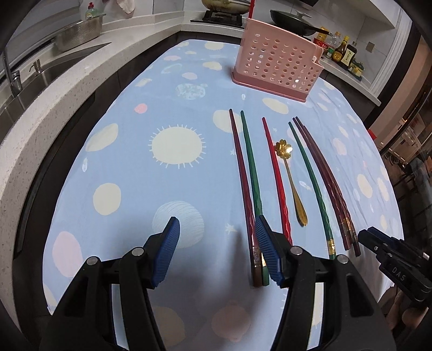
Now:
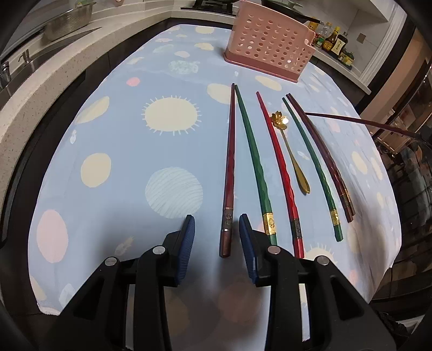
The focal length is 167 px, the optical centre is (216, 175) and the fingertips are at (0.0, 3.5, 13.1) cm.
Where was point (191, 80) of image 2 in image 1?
[197, 107]
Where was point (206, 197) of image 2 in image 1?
[207, 230]
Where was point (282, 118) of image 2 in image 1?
[286, 147]
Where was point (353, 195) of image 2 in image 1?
[354, 222]
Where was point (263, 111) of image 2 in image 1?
[267, 139]
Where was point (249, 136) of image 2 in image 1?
[251, 168]
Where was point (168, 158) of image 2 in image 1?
[173, 192]
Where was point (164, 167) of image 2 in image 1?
[170, 200]
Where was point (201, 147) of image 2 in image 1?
[204, 181]
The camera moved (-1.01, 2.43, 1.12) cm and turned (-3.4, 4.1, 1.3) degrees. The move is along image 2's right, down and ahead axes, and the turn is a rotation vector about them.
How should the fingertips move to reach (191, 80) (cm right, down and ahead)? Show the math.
Match in image 1: (197, 107)
Lens distortion: too large to triangulate
Estimated depth: about 21.6 cm
Right of the camera: about -3.8 cm
Down from the camera: about -14.1 cm
From the fingertips = (right, down, depth) - fingertips = (-3.8, -14.1, 21.6) - (0.0, 3.5, 13.1) = (-3.8, -17.6, 8.5) cm
Between the fingers? no
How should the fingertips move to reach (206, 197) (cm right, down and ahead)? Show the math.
Match in image 1: (207, 230)
Lens distortion: too large to triangulate
Estimated depth: about 13.8 cm
Right of the camera = (x - centre x) * depth / focal length = (206 - 216) * 13.8 / 167 = -0.8 cm
Down from the camera = (y - centre y) * depth / focal length = (197 - 175) * 13.8 / 167 = 1.8 cm
From the fingertips = (right, down, depth) - fingertips = (-0.8, 1.8, 13.8) - (0.0, 3.5, 13.1) = (-0.8, -1.7, 0.7) cm
Between the fingers? maybe
